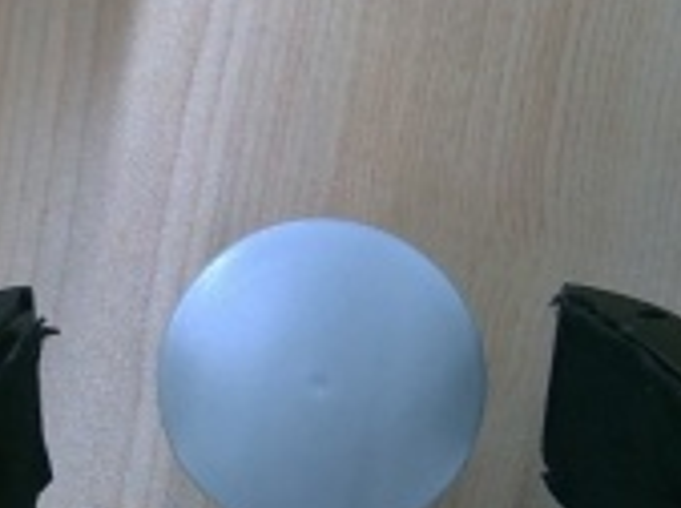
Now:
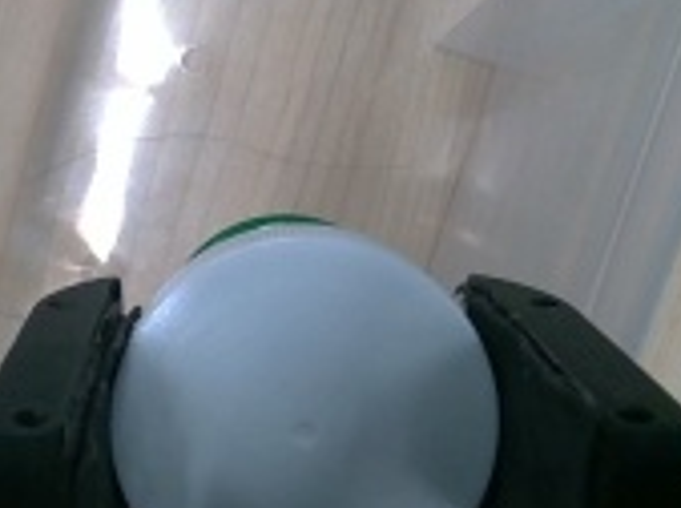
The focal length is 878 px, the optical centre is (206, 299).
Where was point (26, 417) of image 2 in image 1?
on the gripper
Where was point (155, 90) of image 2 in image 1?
out of view
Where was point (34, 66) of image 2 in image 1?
out of view
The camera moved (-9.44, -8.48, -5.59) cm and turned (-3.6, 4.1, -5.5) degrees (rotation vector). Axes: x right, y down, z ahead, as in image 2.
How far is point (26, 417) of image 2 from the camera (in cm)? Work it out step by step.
Same point in image 1: it moves with the camera, so can't triangulate
Depth by eye ≈ 7.7 cm
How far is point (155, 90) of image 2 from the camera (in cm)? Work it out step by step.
Same point in image 1: out of view, so can't triangulate
Depth by eye ≈ 20.7 cm
